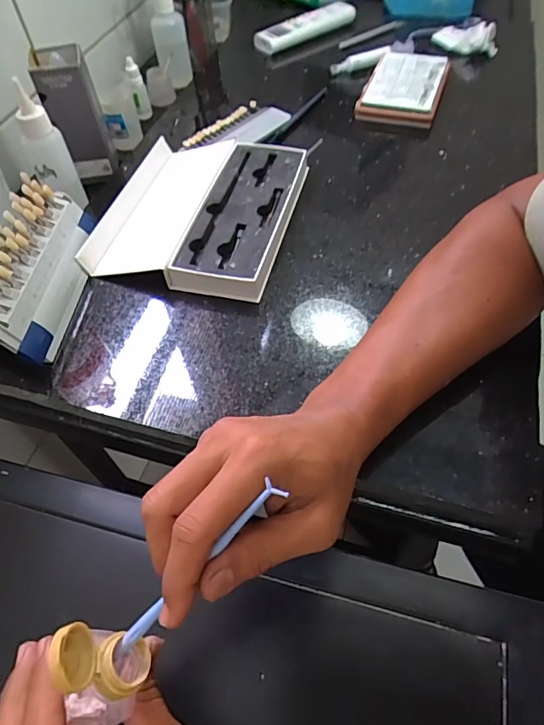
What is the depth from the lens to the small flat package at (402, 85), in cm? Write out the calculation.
Edge pixels: (364, 85), (441, 95)
True size across the line of sight: about 10.2 cm
Size in pixels = sqrt((441 - 364)^2 + (95 - 85)^2) = 78 px
Focal length: about 480 px
Distance = focal length * true size / size in pixels = 480 * 10.2 / 78 = 62.8 cm
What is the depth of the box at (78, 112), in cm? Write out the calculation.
Edge pixels: (51, 47), (95, 179)
True size across the line of sight: about 16.2 cm
Size in pixels = sqrt((95 - 51)^2 + (179 - 47)^2) = 139 px
Distance = focal length * true size / size in pixels = 480 * 16.2 / 139 = 55.9 cm
